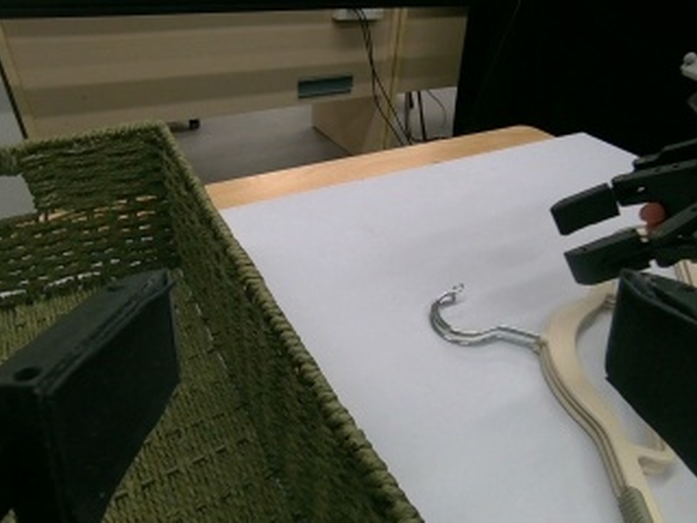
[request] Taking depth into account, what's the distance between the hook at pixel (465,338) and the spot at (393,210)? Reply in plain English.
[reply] I'd say 187mm.
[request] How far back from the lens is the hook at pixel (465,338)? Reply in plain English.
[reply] About 344mm from the camera.
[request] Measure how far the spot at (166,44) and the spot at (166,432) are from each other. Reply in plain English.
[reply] Looks like 1334mm.
